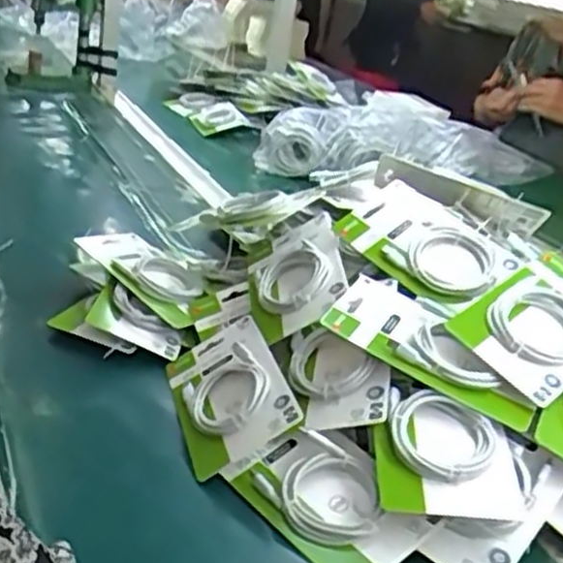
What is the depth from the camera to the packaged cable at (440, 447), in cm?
59.4
